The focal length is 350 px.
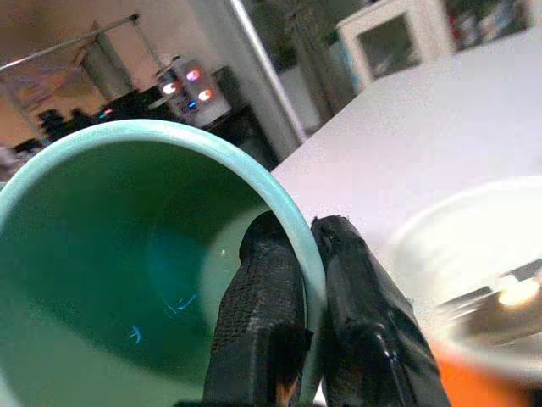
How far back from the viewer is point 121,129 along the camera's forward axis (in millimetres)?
69

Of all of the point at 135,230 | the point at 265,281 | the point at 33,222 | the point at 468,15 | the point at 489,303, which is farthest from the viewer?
the point at 468,15

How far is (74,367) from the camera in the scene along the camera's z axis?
95 millimetres

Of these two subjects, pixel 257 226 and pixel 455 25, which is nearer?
pixel 257 226

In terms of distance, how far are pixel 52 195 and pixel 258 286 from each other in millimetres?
55

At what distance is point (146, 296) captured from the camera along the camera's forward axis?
0.419ft

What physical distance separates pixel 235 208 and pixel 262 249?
5.9cm

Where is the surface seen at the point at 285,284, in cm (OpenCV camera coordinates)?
(0.2, 1.5, 6.3)

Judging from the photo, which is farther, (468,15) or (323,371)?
(468,15)

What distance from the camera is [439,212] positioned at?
0.29 metres

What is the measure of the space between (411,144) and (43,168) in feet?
1.80

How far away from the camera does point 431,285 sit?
264 millimetres

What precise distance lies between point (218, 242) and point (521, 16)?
1143 millimetres

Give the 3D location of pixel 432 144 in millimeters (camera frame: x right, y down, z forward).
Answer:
(233, -86, 509)

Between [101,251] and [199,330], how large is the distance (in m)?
0.05

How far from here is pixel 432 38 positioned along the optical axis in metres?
1.06

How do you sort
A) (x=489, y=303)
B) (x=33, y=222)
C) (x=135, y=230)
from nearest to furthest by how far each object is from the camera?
(x=33, y=222)
(x=135, y=230)
(x=489, y=303)

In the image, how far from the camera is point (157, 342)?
0.12m

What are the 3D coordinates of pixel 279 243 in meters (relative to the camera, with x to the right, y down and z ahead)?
(0.001, 0.008, 0.071)

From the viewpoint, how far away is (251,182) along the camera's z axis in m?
0.07

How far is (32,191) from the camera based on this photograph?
0.07 meters

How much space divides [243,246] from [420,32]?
3.991 ft

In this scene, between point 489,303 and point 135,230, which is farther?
point 489,303
